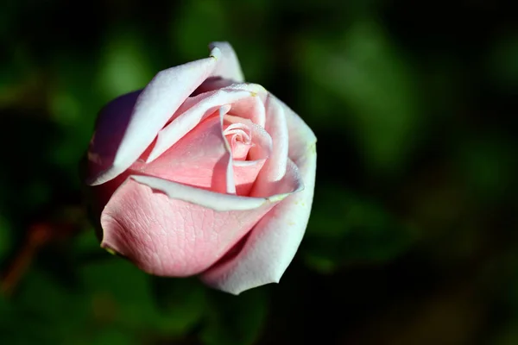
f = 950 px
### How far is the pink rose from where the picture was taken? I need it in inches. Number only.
9.2

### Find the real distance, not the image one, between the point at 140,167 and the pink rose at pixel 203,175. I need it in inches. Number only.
0.6

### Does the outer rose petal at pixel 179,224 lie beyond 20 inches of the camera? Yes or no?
no

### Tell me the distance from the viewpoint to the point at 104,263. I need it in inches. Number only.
12.7

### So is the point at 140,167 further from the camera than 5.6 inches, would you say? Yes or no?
yes

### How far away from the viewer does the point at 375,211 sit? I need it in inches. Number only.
13.3

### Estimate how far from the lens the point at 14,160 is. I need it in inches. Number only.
13.1

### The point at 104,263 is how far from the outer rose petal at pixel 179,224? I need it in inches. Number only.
3.6

